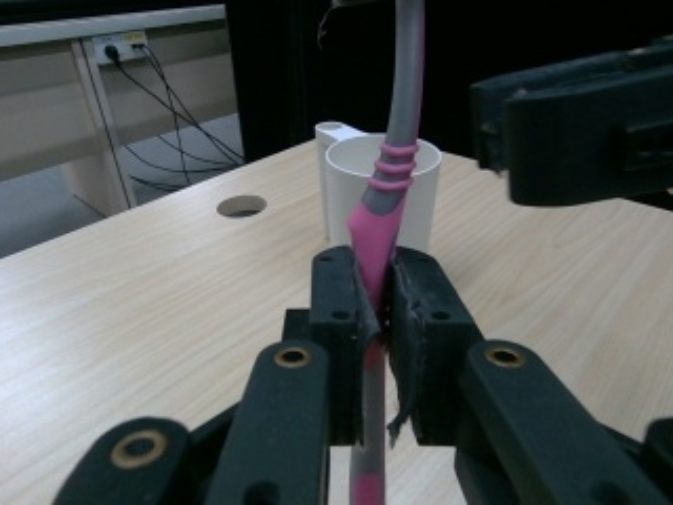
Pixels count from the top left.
Is point <352, 114> or the toothbrush located at <383, 198> the nearer one? Reply in plain English.
Answer: The toothbrush located at <383, 198> is nearer the lens.
Give me the depth of point <83, 118>. Reply in plain English.
Answer: Roughly 144.5cm.
Can you estimate how far the toothbrush located at <383, 198> is from point <236, 293>? Reply in plain English.
Answer: About 27.0cm, straight-line.
